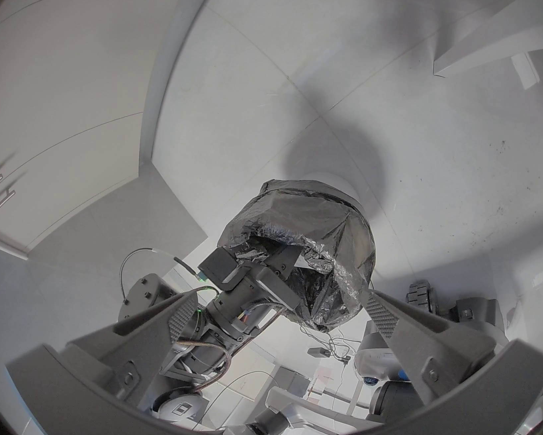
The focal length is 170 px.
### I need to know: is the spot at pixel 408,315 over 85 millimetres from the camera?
no

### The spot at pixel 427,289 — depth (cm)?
around 33 centimetres

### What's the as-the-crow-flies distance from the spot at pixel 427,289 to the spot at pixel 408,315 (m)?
around 0.47 metres

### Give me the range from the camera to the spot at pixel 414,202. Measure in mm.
around 299 millimetres

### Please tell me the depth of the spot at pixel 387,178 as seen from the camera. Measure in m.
around 0.31 metres

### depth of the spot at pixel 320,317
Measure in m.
around 0.26 metres

